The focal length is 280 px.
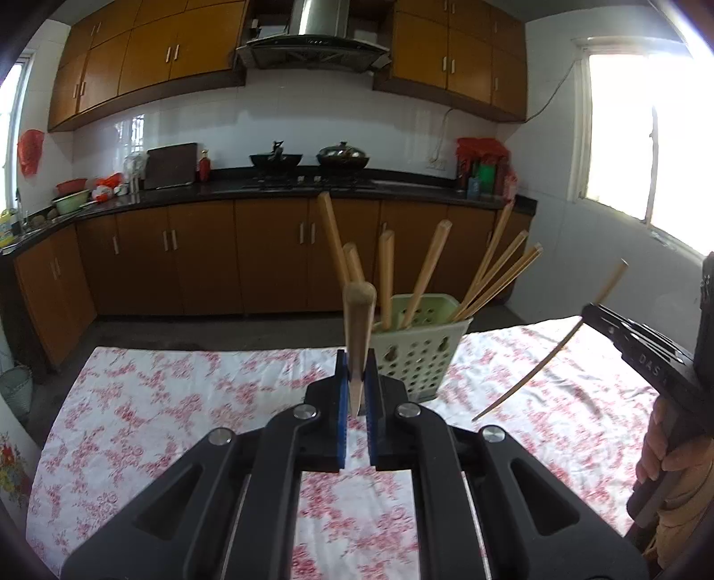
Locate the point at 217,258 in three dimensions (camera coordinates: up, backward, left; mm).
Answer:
(171, -1320, 732)

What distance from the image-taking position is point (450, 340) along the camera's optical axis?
1.019 feet

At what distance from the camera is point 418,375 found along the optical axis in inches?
13.00

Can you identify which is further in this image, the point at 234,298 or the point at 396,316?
the point at 234,298

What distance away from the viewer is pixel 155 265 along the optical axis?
123.4 cm

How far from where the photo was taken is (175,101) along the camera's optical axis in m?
1.262

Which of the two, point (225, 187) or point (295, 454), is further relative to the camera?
point (225, 187)

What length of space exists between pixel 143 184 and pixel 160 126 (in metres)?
0.449

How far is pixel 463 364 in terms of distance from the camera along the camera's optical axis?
0.440 metres

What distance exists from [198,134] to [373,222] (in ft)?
4.515

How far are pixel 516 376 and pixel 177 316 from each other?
70.39 inches

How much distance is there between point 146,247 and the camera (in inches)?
46.25

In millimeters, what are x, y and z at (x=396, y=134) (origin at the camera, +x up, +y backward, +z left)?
(1142, -1747, -298)

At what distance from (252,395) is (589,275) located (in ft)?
5.946

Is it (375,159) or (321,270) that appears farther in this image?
(375,159)

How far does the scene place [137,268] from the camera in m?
1.209

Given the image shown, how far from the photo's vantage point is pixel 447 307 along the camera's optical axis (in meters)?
0.336

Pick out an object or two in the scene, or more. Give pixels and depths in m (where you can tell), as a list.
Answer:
- pale green perforated holder [420, 357]: 0.310 m
- wooden chopstick [358, 330]
- red flowered cloth [179, 402]: 0.303 m
